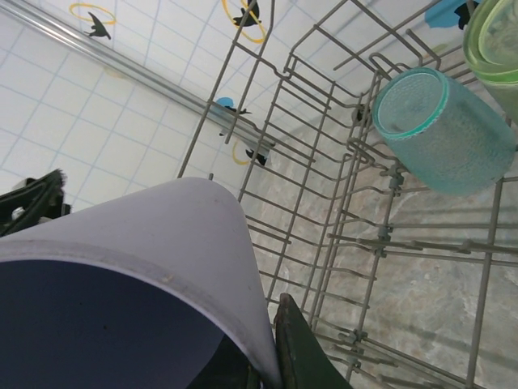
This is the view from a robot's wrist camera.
Input: Which one is deeper in the image, the teal cup at column 441, row 134 or the lavender cup at column 146, row 243?
Output: teal cup
Input: What's the span of the teal cup at column 441, row 134 along its longest direction, in metres? Round it. Just the number.
Output: 0.11
Input: In this picture, how far from the camera is the lime green cup at column 494, row 40, in metres? Round it. Just the number.
Output: 0.13
